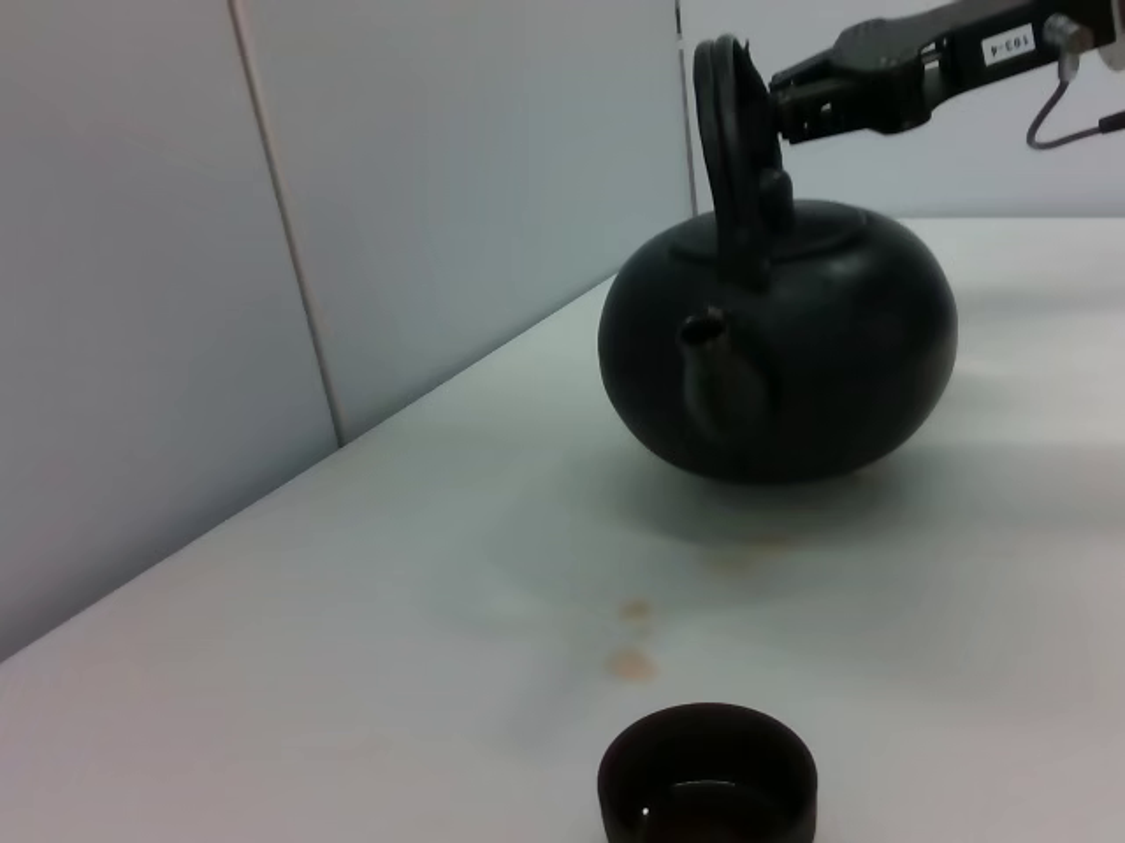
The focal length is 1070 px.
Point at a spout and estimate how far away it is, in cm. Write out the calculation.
Position in the image: (725, 387)
Edges: (686, 401), (750, 363)
Size in pixels = √((750 − 686)² + (401 − 363)²) = 74 px
Physical size ≈ 2.4 cm
Depth = focal length × physical size ÷ size in pixels = 1070 × 2.4 ÷ 74 = 34.7 cm
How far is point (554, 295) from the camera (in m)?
0.683
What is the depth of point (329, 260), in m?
0.523
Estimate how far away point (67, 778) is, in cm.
33.4
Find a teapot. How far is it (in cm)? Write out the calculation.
Position in the image: (779, 332)
Edges: (616, 410), (845, 204)
Size in pixels = √((845 − 616)² + (410 − 204)²) = 308 px
Physical size ≈ 10.8 cm
Depth = focal length × physical size ÷ size in pixels = 1070 × 10.8 ÷ 308 = 37.5 cm
